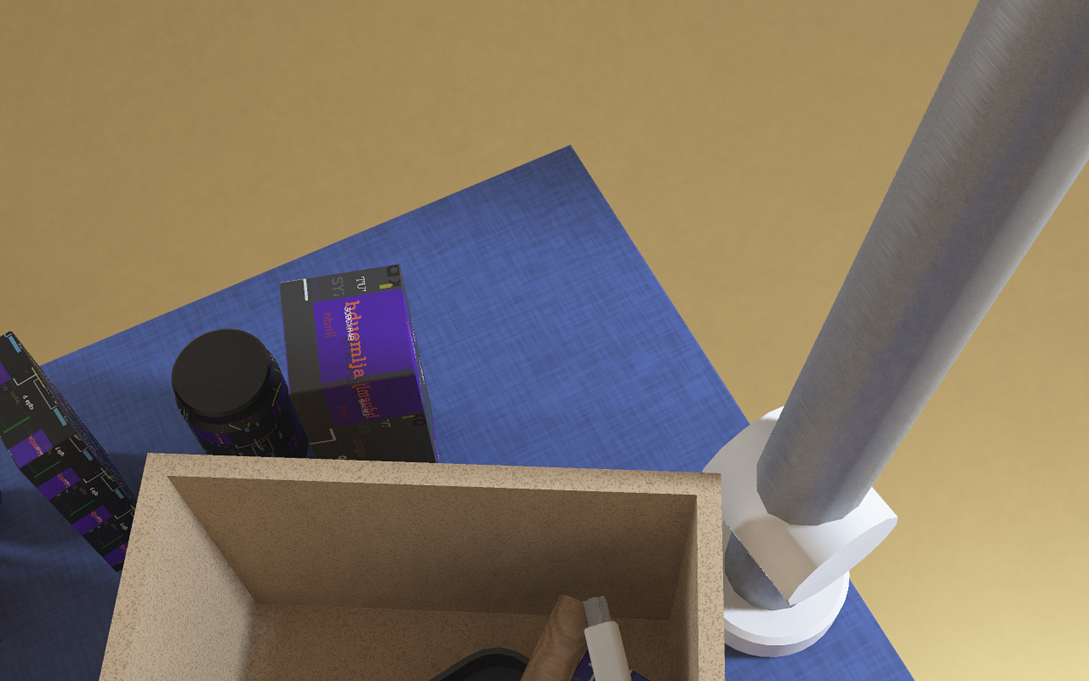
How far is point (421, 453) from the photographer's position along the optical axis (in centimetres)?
81.6

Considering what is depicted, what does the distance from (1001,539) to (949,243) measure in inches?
54.91

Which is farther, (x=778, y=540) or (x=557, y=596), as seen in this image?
(x=557, y=596)

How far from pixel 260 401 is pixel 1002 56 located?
52.3 centimetres

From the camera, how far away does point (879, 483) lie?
1810mm

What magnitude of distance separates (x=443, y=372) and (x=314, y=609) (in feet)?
0.640

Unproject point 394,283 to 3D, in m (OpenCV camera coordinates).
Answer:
(-0.088, -0.033, 0.753)

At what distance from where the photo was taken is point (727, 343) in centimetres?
192.3

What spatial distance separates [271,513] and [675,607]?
257 mm

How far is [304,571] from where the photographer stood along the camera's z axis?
0.798m

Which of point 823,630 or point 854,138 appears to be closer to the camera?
point 823,630

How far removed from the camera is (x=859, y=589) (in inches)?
68.35

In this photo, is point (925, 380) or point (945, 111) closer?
point (945, 111)

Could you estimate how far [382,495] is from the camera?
2.233 ft

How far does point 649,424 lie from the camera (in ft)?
3.025

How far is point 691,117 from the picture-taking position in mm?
2130

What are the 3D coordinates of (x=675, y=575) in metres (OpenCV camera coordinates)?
(0.078, 0.141, 0.772)
